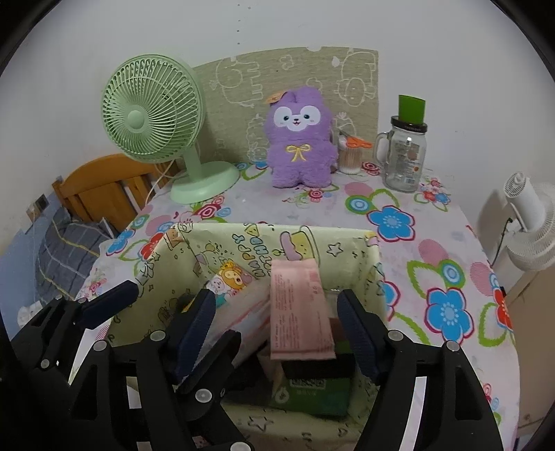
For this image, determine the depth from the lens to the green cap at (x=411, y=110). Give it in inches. 10.3in
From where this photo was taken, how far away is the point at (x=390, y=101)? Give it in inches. 14.1in
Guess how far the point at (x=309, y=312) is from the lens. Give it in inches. 5.3in
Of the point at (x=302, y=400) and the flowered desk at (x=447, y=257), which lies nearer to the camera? the point at (x=302, y=400)
